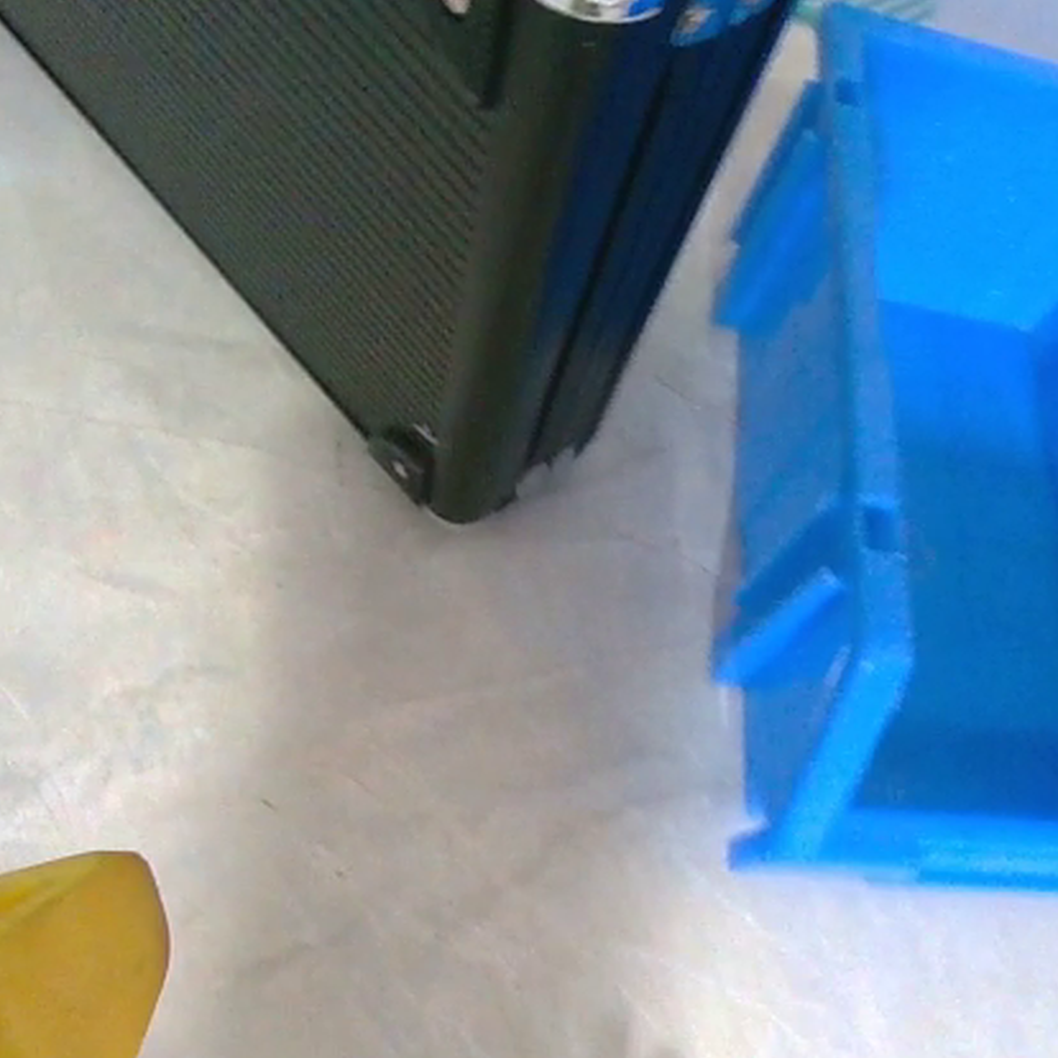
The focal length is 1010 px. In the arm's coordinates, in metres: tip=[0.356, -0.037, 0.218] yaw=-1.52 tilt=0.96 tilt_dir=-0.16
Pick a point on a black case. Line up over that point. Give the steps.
Black case: at (440, 129)
Going straight down, the gripper lands at: (443, 994)
Gap right in the picture ≈ -0.028 m
Gap up in the picture ≈ 0.130 m
Picture right, in the arm's axes = (cos(yaw), sin(yaw)) = (cos(-1.52), sin(-1.52)) = (0.051, -0.999)
Picture up, in the arm's axes = (-sin(yaw), cos(yaw)) = (0.999, 0.051)
Move = gap right × picture right + gap up × picture up = -0.028 × (0.051, -0.999) + 0.130 × (0.999, 0.051) = (0.128, 0.035) m
Target = tip + move = (0.356, -0.037) + (0.128, 0.035) = (0.484, -0.002) m
Distance to move = √(0.128² + 0.035²) = 0.133 m
Lined up before the move (within 0.02 m)? 0.133 ≥ 0.02, so no
